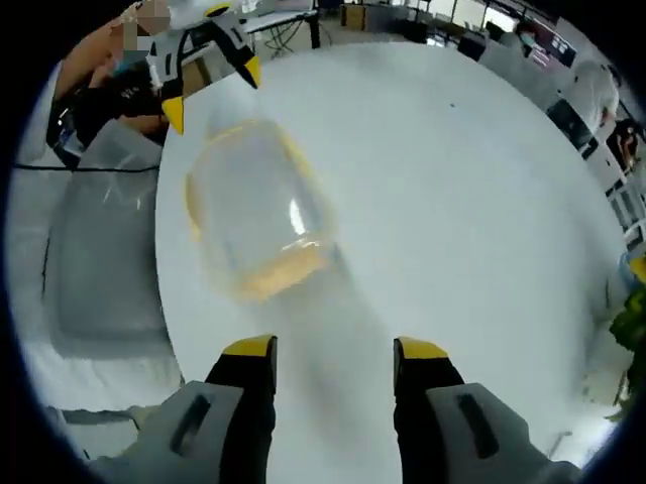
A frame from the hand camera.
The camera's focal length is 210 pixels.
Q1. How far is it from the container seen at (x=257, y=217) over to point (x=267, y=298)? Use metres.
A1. Roughly 0.095 metres

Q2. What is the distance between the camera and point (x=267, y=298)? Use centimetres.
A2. Roughly 20.0 centimetres

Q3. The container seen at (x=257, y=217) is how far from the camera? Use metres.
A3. Roughly 0.235 metres

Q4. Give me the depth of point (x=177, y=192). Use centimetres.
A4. Roughly 26.6 centimetres

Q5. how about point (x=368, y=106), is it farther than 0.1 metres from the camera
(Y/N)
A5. Y

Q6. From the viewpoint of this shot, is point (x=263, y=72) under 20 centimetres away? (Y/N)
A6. N

